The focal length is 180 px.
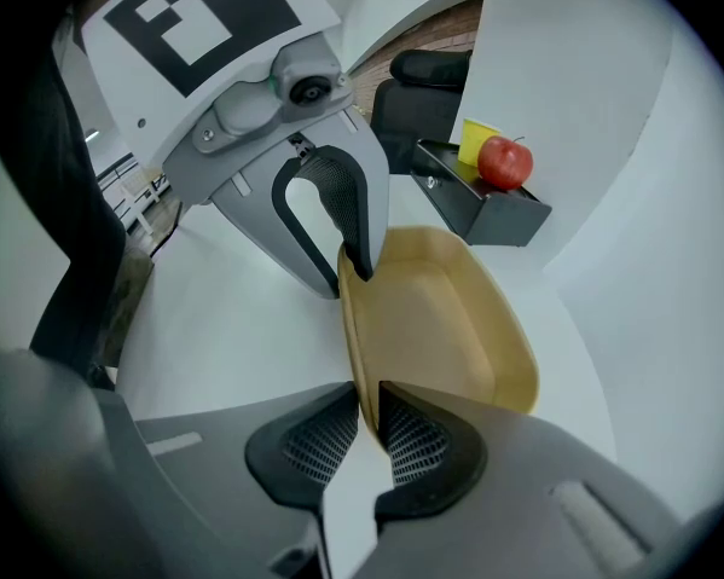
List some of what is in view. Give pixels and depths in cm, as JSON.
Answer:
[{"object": "container", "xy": [450, 325], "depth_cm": 15.5}]

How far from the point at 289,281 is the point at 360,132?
0.162m

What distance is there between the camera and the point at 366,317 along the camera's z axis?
0.523 ft

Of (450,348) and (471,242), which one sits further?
(471,242)

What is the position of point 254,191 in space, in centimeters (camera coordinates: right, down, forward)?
(-5.4, -4.9, 7.9)

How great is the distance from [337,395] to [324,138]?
0.139 metres

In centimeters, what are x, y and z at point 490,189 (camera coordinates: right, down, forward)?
(18.2, -14.5, 20.9)

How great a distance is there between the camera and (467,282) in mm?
158

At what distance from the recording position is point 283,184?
0.289 feet

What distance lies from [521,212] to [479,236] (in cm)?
7.4

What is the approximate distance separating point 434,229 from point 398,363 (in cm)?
13.0

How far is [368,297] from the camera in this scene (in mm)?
171

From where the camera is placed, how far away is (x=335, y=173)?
0.114 metres

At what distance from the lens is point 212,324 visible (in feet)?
0.550

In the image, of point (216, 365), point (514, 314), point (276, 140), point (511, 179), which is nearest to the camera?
point (276, 140)

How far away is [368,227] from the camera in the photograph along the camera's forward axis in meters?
0.120

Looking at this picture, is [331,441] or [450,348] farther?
[450,348]

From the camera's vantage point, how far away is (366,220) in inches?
4.63
